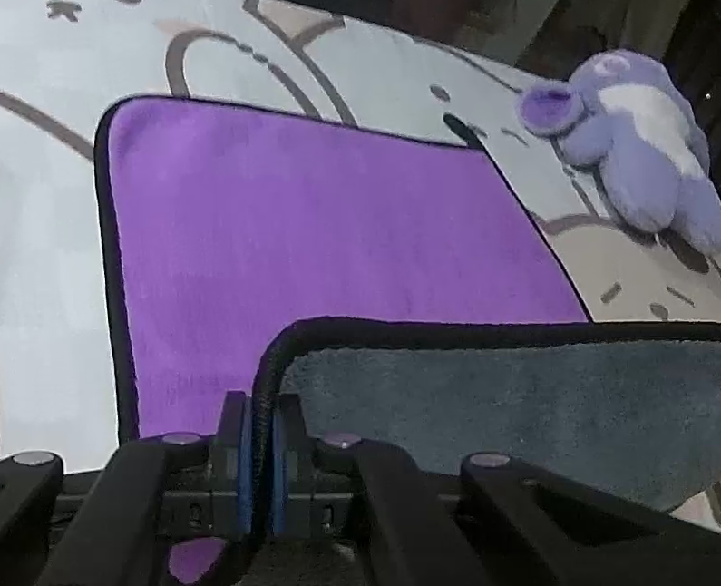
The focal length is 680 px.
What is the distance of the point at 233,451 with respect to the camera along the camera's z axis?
10.8cm

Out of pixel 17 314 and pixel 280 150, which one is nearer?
pixel 17 314

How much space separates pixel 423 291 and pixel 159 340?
147 mm

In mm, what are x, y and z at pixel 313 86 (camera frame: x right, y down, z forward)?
(-30, -140, 445)

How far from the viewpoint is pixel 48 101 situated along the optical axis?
1.034 feet

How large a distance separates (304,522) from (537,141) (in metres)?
0.519

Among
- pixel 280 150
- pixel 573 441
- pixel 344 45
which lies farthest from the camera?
pixel 344 45

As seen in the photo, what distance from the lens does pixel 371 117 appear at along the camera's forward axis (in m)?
0.453

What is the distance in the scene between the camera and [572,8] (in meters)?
2.933

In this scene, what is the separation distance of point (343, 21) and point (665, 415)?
422 mm

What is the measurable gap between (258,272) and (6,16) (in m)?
0.233

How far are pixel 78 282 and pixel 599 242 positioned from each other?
0.383m

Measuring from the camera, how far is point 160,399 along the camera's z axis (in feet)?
0.775

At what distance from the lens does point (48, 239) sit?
26.2 cm

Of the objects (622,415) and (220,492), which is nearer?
(220,492)

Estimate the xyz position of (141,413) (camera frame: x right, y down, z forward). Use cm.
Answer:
(-7.6, 4.3, 22.9)

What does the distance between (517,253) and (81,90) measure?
0.277 meters

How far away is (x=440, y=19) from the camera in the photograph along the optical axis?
2031 mm

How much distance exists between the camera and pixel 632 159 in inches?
20.38

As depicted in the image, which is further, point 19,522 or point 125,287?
point 125,287

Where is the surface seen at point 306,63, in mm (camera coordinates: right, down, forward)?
(-36, -163, 463)

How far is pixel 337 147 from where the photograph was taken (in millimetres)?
400

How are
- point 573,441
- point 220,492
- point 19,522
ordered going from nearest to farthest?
1. point 19,522
2. point 220,492
3. point 573,441
